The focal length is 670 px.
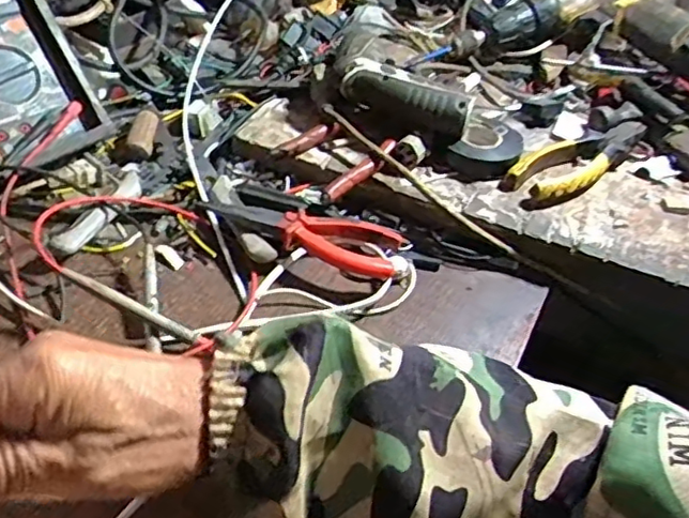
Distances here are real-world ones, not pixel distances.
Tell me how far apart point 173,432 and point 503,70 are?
1.888 feet

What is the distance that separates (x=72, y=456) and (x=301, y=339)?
10.5cm

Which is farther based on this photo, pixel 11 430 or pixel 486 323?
pixel 486 323

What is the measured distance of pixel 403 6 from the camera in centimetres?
80.7

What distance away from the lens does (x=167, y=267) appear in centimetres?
49.5

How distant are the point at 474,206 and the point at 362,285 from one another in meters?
0.116

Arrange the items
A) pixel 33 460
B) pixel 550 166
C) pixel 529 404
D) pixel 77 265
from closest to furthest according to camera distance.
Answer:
pixel 33 460 < pixel 529 404 < pixel 77 265 < pixel 550 166

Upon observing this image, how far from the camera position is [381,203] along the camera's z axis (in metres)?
0.552

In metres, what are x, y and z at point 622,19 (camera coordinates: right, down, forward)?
(0.285, -0.245, 0.690)

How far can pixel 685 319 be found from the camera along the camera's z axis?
499 mm

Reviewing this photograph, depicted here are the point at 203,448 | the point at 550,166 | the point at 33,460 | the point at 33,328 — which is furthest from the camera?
the point at 550,166

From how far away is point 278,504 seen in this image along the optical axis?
282 millimetres

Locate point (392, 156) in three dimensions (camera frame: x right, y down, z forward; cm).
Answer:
(4.0, -8.5, 56.1)

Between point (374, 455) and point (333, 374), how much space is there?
4.1cm

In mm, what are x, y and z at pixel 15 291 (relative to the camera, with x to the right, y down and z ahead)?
(-226, 22, 462)

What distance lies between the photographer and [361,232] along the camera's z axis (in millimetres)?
513

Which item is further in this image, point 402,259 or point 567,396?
point 402,259

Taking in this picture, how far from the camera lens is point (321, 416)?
0.306 metres

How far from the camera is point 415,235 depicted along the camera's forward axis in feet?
1.800

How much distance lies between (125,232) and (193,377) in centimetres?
25.0

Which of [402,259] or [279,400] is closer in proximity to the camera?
[279,400]

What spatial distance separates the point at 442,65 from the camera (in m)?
0.715

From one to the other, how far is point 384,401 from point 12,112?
1.292 ft
